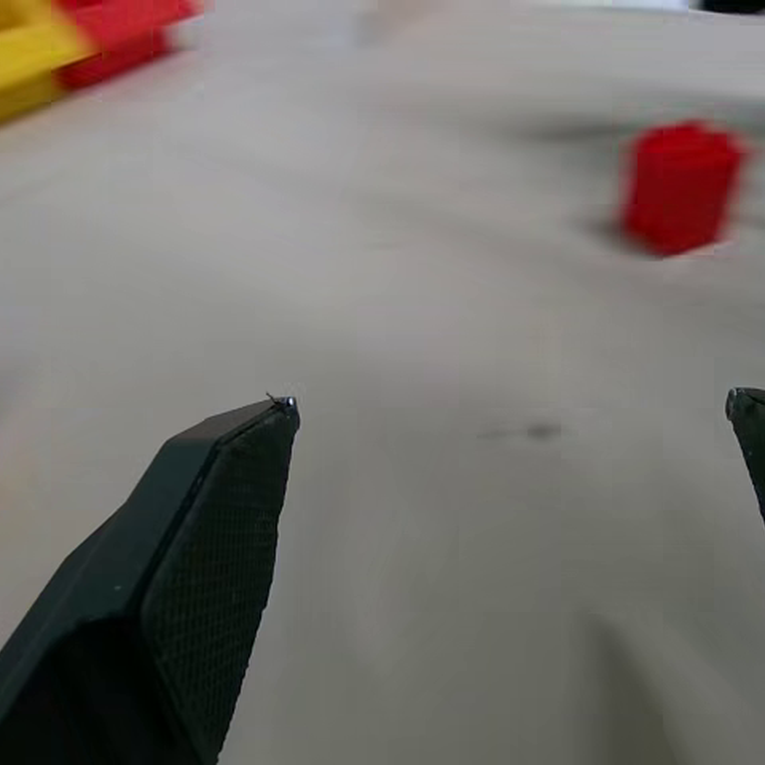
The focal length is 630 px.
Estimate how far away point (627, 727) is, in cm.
11.3
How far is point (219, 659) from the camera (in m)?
0.070
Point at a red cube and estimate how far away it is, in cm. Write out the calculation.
Position in the image: (681, 187)
Edges: (672, 255), (691, 120)
Apparent size = √((691 − 672)² + (255 − 120)²) = 136 px
Actual size ≈ 5.0 cm
Distance from the camera = focal length × actual size ÷ apparent size = 630 × 5.0 ÷ 136 = 23.2 cm
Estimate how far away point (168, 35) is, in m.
0.459
